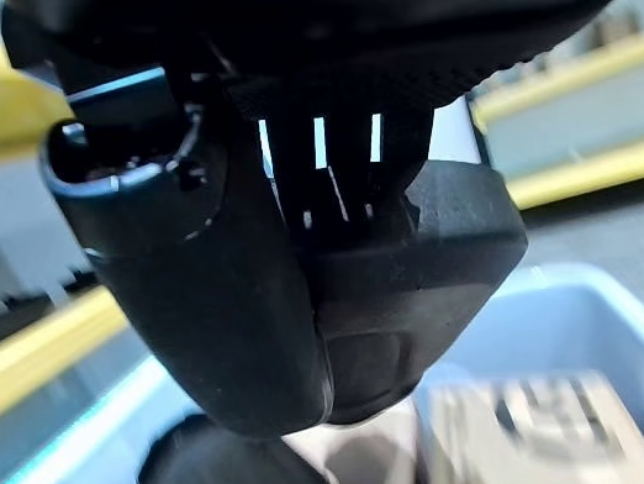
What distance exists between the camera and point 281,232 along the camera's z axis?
6.7cm

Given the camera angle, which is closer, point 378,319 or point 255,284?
point 255,284

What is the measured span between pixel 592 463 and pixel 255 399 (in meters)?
0.27

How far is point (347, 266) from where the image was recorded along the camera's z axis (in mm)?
78

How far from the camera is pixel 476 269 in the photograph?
83 millimetres

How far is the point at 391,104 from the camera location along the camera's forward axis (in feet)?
0.22

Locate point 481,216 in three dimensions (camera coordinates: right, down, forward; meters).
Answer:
(0.035, -0.006, 0.083)

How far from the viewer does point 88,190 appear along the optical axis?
5.0 centimetres

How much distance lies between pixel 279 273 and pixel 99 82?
0.04m

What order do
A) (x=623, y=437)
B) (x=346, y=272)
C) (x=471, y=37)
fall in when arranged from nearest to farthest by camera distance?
(x=471, y=37) < (x=346, y=272) < (x=623, y=437)

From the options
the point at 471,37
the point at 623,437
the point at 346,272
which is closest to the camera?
the point at 471,37

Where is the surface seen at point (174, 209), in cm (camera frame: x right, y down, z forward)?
(-2.1, -0.5, 5.3)

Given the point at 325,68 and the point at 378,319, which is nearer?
the point at 325,68

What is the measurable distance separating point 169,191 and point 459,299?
2.68 inches

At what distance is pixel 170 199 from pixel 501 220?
0.07 metres

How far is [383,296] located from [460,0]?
0.06 m

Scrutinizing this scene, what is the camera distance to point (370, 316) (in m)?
0.09

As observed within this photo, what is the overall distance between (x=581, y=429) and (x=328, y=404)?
26.3cm

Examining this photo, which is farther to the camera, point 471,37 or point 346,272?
point 346,272

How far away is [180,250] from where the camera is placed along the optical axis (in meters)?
0.06

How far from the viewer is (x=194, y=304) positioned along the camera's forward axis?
6.2cm

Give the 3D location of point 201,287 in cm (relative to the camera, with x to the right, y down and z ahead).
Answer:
(-2.0, 0.7, 6.0)

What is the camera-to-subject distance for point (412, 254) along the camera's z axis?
78mm
